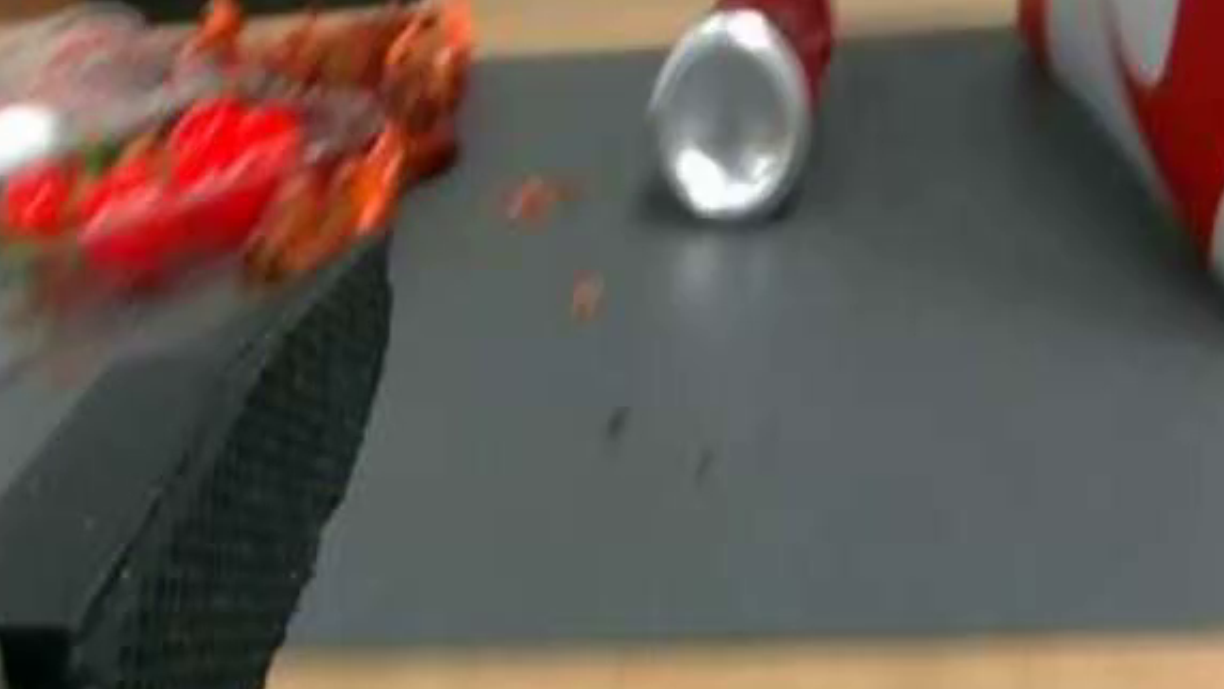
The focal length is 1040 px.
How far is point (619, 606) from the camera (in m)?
0.218
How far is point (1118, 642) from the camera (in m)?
0.200
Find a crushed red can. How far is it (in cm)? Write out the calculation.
Location: (739, 86)
Edge pixels: (666, 58), (818, 92)
Apparent span = √((818 − 666)² + (92 − 58)²) = 156 px
Real span ≈ 5.3 cm
Distance from the camera = focal length × real span / apparent span = 1040 × 5.3 / 156 = 35.3 cm
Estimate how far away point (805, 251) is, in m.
0.351
